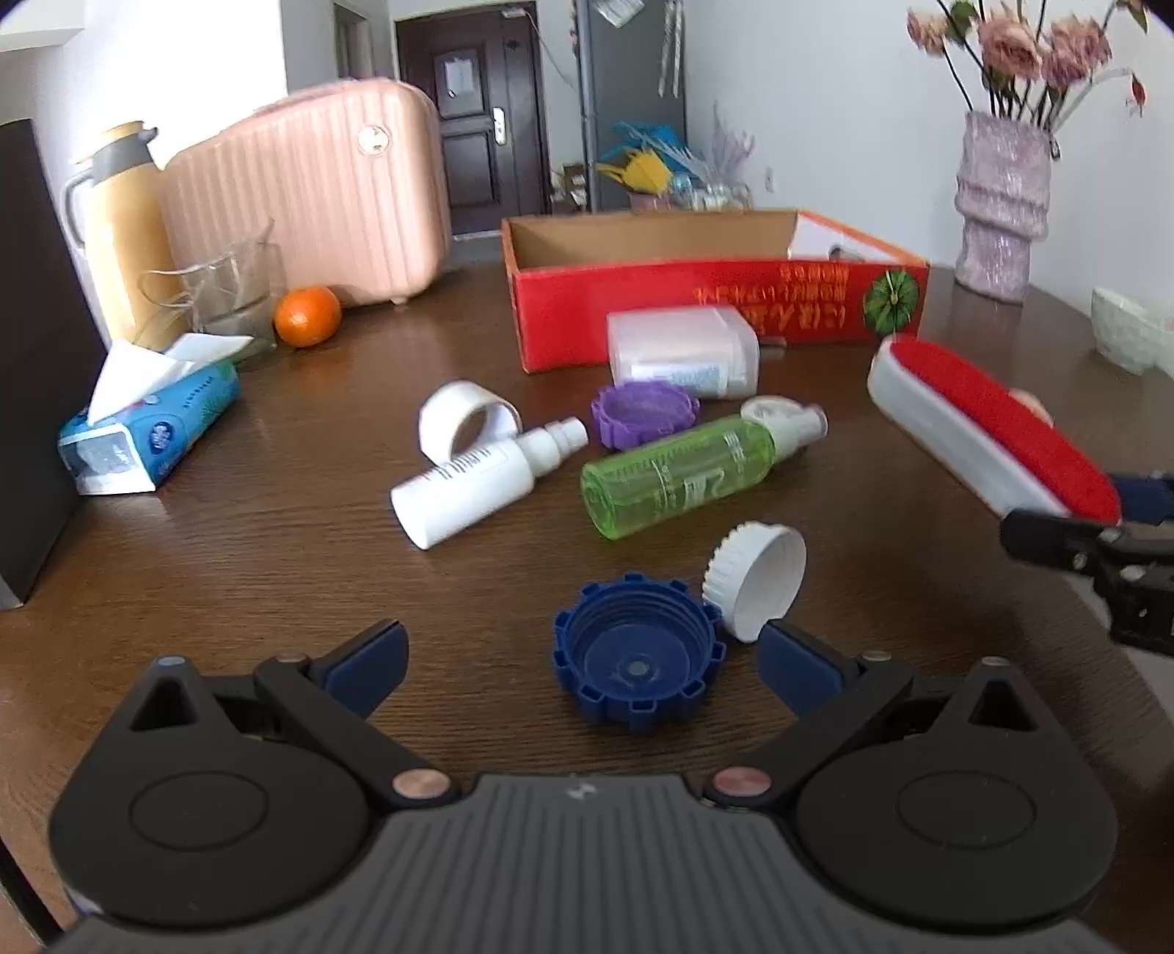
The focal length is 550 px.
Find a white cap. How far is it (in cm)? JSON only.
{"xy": [756, 580], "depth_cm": 17.3}
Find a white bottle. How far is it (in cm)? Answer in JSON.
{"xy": [485, 485], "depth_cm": 23.2}
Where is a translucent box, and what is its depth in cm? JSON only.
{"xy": [683, 353], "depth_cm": 29.7}
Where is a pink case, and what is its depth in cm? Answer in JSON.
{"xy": [316, 199], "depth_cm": 42.6}
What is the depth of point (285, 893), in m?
0.036
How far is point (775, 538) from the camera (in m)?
0.170
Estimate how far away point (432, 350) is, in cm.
40.9
